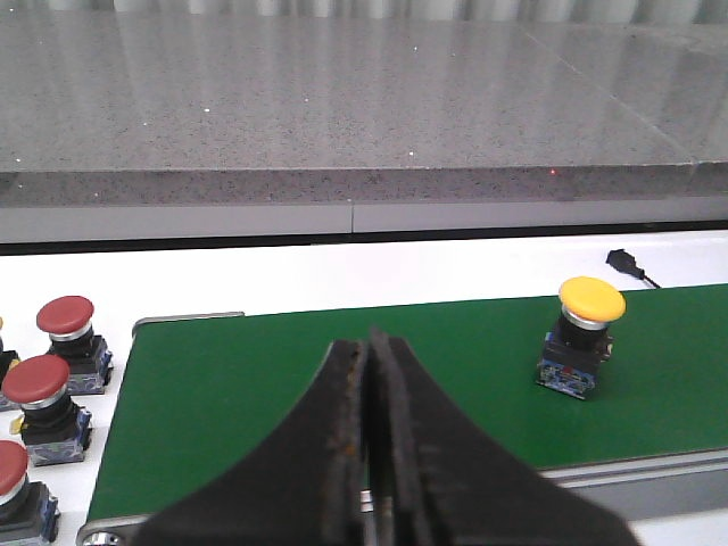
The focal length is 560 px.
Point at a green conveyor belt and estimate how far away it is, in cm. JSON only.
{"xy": [211, 383], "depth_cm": 36.2}
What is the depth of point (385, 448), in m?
0.098
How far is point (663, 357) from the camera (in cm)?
39.5
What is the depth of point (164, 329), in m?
0.401
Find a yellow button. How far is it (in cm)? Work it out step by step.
Location: (589, 298)
Edges: (560, 299), (623, 299)
Apparent span = 623 - 560 = 63 px
Physical span ≈ 3.7 cm
Distance = focal length · physical span / apparent span = 560 · 3.7 / 63 = 32.9 cm
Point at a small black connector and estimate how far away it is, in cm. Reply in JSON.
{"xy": [620, 258], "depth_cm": 59.9}
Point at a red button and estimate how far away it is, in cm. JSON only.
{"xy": [64, 315], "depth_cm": 40.0}
